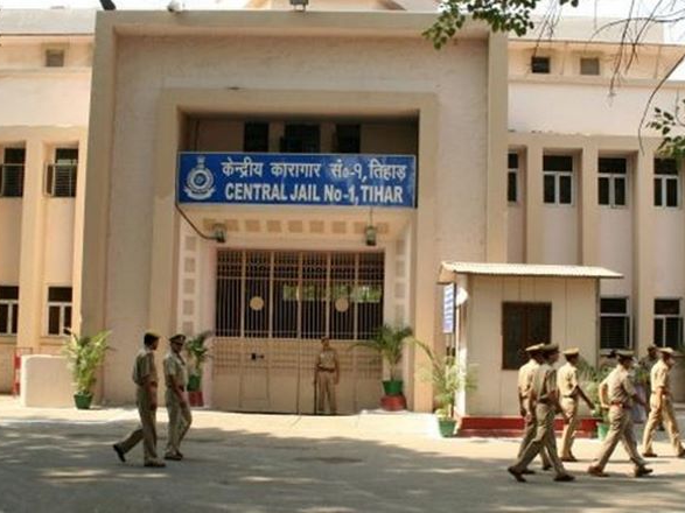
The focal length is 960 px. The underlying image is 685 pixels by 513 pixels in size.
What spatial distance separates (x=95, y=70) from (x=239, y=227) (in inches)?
168

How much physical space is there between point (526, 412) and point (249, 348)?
981 centimetres

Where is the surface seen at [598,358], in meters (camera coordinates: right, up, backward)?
(4.15, -1.66, -15.64)

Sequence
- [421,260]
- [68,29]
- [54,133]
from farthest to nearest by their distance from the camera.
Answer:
[68,29]
[54,133]
[421,260]

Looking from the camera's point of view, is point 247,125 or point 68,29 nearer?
point 247,125

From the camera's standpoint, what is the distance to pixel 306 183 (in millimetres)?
18744

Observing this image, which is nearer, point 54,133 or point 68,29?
point 54,133

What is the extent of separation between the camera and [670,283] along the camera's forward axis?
2225 centimetres

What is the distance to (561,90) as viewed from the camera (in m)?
22.6

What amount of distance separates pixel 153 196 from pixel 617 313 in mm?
10875

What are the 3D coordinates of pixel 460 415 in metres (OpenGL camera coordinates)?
(1.92, -2.59, -15.63)

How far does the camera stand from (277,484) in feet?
34.2

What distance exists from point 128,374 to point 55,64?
50.3 ft

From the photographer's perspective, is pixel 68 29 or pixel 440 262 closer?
pixel 440 262

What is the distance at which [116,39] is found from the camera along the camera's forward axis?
19.5 meters

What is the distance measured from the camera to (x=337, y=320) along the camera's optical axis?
2031cm

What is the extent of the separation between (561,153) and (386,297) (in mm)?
5756

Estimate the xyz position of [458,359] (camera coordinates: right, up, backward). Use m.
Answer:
(1.98, -1.77, -16.44)

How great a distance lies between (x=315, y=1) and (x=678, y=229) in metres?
10.3

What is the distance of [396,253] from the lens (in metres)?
20.2

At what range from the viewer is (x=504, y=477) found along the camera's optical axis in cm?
1132

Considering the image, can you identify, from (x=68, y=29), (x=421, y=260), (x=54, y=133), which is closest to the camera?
(x=421, y=260)

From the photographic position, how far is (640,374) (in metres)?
16.2
